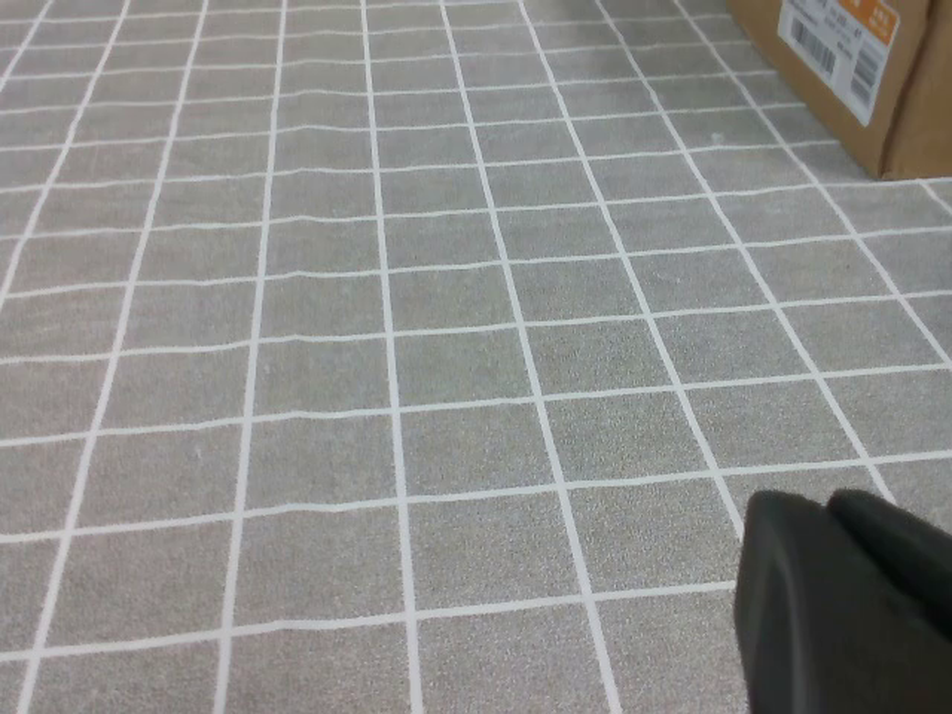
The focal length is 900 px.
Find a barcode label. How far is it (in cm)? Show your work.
Location: (867, 60)
Endpoints: (859, 98), (871, 52)
Size in pixels = √((871 − 859)² + (98 − 52)²) = 48 px
True size ≈ 2.0 cm
Depth = focal length × true size ÷ size in pixels = 900 × 2.0 ÷ 48 = 37.5 cm
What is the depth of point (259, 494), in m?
0.275
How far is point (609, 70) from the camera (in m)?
0.488
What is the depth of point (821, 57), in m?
0.432
